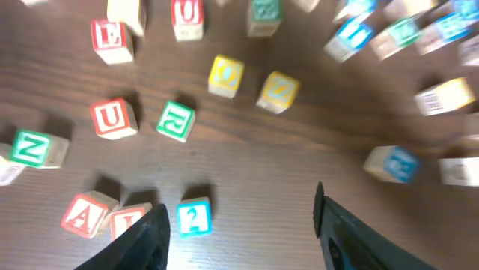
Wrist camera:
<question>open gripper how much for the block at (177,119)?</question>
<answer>3.0 cm</answer>
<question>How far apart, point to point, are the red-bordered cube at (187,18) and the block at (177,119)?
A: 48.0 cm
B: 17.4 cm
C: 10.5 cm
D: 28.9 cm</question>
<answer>C</answer>
